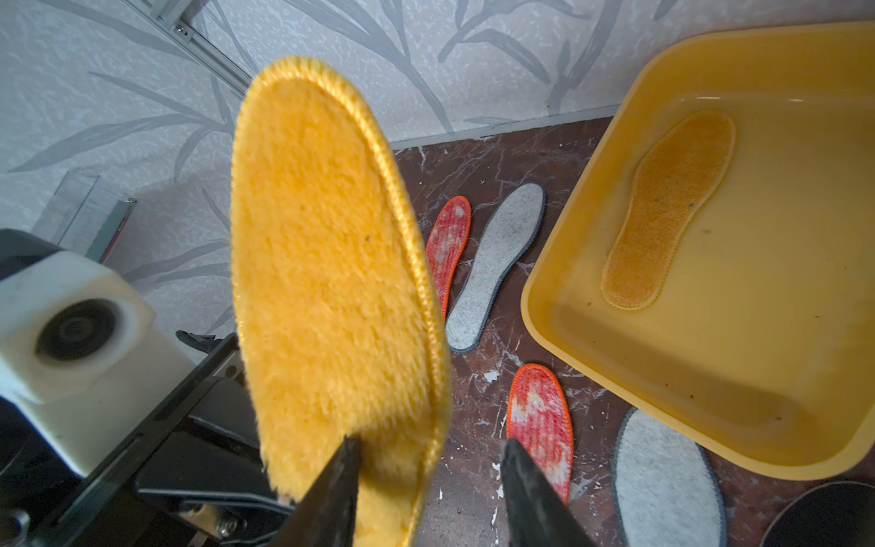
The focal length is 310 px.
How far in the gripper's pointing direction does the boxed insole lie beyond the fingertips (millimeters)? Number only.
280
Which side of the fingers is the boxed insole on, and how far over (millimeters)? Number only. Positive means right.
+268
